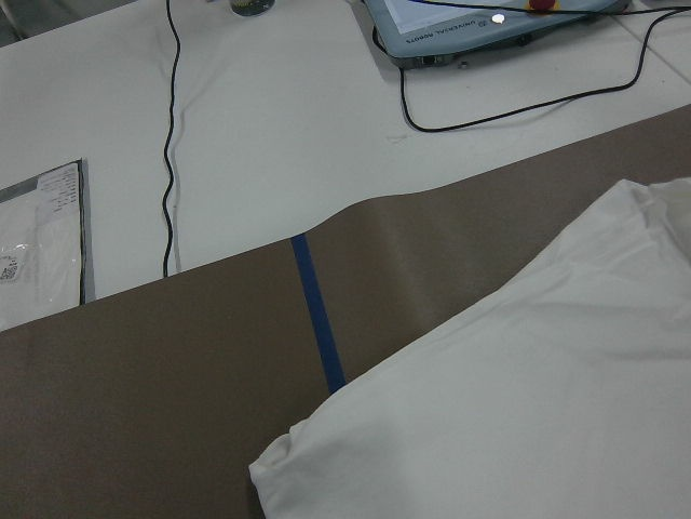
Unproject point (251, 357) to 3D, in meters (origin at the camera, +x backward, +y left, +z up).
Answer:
(-0.298, 0.056, -0.056)

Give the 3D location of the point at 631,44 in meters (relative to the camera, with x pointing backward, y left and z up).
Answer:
(-0.548, -0.312, 0.238)

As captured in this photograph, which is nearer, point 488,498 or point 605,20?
point 488,498

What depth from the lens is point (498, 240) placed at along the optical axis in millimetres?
311

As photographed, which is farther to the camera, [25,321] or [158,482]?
[25,321]

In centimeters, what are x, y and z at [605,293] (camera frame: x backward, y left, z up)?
(-27.8, -14.4, -1.7)

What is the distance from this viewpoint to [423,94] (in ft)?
1.850

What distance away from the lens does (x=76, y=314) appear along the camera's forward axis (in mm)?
342

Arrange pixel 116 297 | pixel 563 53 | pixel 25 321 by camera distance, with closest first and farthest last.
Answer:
pixel 116 297
pixel 25 321
pixel 563 53

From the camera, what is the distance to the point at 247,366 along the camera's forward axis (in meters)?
0.295

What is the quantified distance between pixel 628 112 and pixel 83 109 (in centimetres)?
66.0

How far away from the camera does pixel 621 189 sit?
304 millimetres

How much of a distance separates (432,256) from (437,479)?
0.130m

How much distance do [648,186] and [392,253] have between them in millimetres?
164

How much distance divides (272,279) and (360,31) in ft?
1.497

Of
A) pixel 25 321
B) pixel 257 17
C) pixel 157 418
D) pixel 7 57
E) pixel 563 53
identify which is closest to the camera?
pixel 157 418

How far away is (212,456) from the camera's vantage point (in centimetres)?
26.9

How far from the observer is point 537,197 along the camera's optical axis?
0.324 metres

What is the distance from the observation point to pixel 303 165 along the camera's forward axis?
0.537 meters

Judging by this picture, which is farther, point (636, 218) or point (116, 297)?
point (116, 297)

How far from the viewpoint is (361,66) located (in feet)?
2.012

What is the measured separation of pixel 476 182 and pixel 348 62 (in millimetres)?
354

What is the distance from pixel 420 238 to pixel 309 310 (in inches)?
3.34
